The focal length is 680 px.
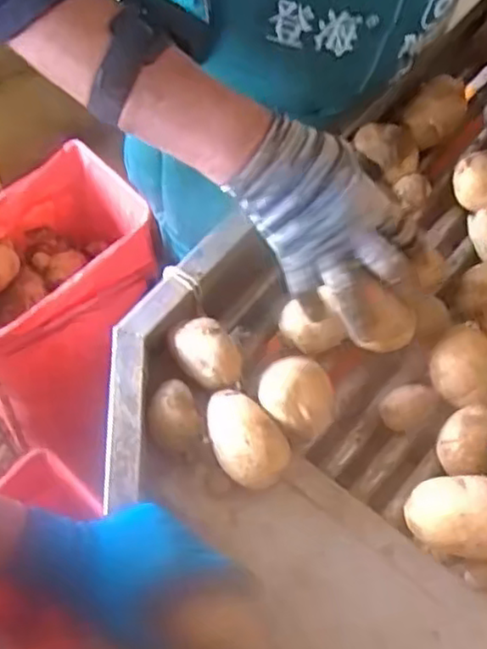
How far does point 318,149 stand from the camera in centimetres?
52.5

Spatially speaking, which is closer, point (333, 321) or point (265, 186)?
point (265, 186)

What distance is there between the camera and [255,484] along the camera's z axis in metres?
0.529

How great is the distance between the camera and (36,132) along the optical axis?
1.615 metres

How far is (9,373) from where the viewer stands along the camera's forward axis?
81.9 cm

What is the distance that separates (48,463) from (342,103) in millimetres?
441

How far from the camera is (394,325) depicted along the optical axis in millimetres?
553

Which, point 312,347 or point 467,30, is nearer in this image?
point 312,347

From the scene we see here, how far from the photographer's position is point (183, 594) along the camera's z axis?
0.437 metres

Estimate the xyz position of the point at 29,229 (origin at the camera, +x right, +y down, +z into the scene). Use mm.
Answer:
(-317, -138, 1004)

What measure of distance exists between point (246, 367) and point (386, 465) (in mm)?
151

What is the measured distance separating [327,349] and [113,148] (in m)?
1.139

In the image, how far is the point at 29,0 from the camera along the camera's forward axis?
48.6cm

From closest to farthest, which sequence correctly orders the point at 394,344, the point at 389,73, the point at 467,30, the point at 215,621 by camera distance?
the point at 215,621 → the point at 394,344 → the point at 389,73 → the point at 467,30

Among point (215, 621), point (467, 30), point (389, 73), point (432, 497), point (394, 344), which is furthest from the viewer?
point (467, 30)

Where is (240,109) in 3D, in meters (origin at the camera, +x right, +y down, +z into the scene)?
(-0.004, -0.148, 0.505)

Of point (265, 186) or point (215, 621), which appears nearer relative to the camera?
point (215, 621)

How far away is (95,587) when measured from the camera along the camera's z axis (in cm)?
43.4

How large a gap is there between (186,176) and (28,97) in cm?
97.8

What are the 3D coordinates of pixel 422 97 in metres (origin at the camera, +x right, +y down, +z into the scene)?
(0.167, -0.210, 0.703)

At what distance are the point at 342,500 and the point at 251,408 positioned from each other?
10.8 cm

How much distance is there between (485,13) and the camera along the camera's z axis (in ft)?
2.585

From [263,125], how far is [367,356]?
218 millimetres
